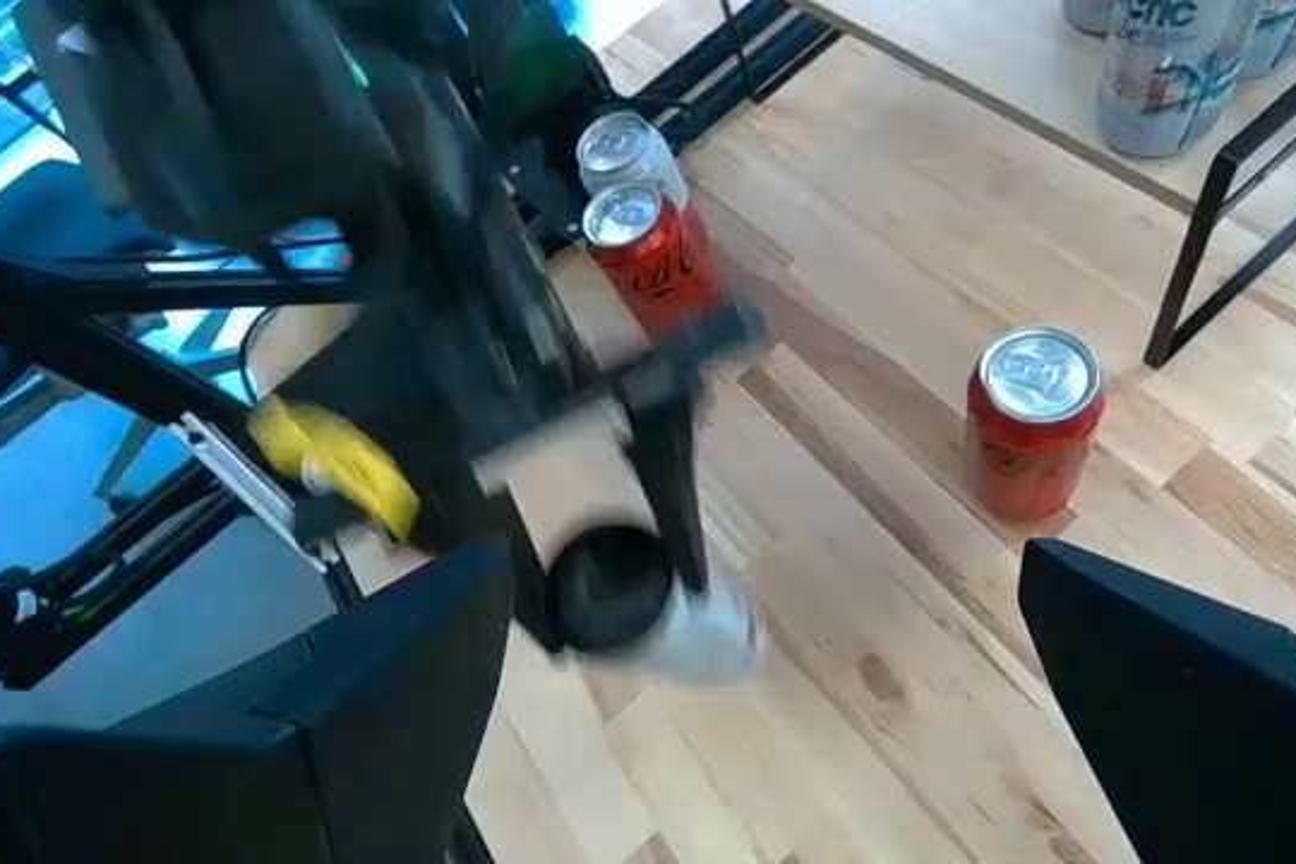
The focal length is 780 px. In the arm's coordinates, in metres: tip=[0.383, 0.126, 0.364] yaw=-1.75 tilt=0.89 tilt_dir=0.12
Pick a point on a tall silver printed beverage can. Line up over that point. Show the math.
Tall silver printed beverage can: at (1174, 37)
Where the gripper would land: (963, 759)
Gap right in the image ~ 0.134 m
Gap up in the image ~ 0.257 m
Image right, in the arm's axes = (cos(yaw), sin(yaw)) = (cos(-1.75), sin(-1.75)) = (-0.178, -0.984)
Image up, in the arm's axes = (-sin(yaw), cos(yaw)) = (0.984, -0.178)
Move = gap right * image right + gap up * image up = 0.134 * (-0.178, -0.984) + 0.257 * (0.984, -0.178) = (0.229, -0.178) m
Target = tip + move = (0.383, 0.126) + (0.229, -0.178) = (0.612, -0.052) m
Length of the move = sqrt(0.229**2 + (-0.178)**2) = 0.290 m
Already lined up (within 0.02 m)? 0.290 >= 0.02, so no
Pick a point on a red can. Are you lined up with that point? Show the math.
Red can: at (1038, 375)
Where the gripper would land: (963, 759)
Gap right in the image ~ 0.064 m
Gap up in the image ~ 0.161 m
Image right, in the arm's axes = (cos(yaw), sin(yaw)) = (cos(-1.75), sin(-1.75)) = (-0.178, -0.984)
Image up, in the arm's axes = (-sin(yaw), cos(yaw)) = (0.984, -0.178)
Move = gap right * image right + gap up * image up = 0.064 * (-0.178, -0.984) + 0.161 * (0.984, -0.178) = (0.147, -0.092) m
Target = tip + move = (0.383, 0.126) + (0.147, -0.092) = (0.530, 0.034) m
Length of the move = sqrt(0.147**2 + (-0.092)**2) = 0.173 m
Lined up (within 0.02 m)? 0.173 >= 0.02, so no
